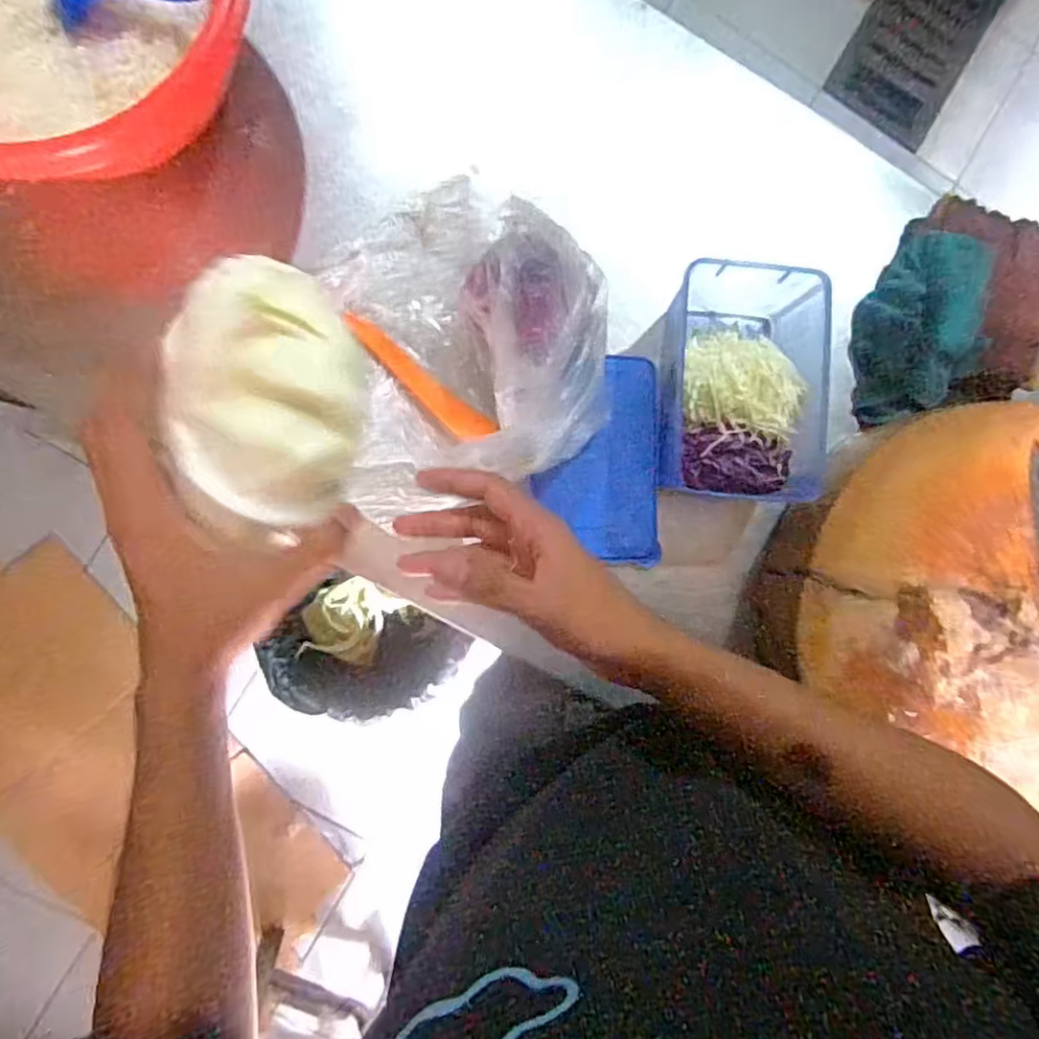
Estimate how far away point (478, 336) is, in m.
0.495
